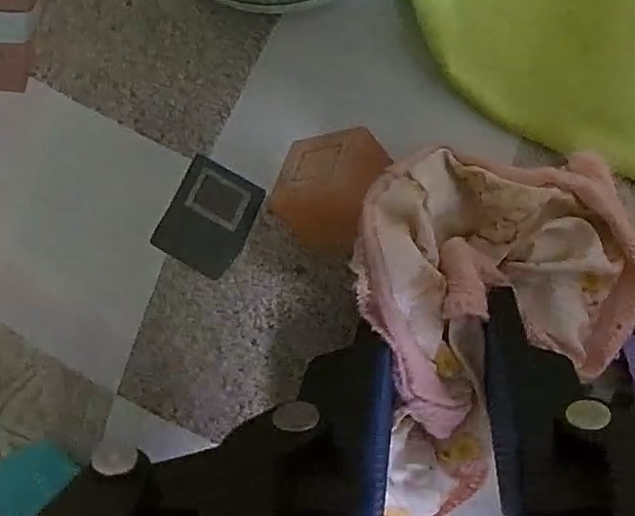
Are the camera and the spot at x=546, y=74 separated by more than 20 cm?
no
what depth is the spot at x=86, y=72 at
about 13.7 cm
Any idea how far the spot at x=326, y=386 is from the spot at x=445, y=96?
about 7.8 cm
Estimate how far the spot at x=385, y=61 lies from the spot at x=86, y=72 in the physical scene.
about 7.7 cm
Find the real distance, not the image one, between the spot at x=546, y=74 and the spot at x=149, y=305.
about 11.2 cm
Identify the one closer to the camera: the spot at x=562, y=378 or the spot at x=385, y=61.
the spot at x=562, y=378
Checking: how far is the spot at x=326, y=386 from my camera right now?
about 9.3 cm
